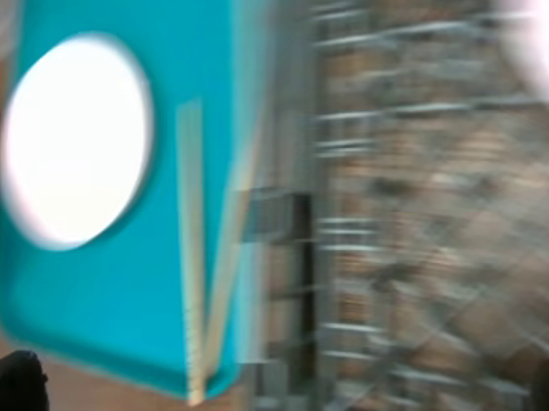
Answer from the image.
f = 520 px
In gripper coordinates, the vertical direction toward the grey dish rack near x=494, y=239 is down.
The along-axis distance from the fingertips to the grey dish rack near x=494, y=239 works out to 21 cm.
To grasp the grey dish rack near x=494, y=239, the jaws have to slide right.
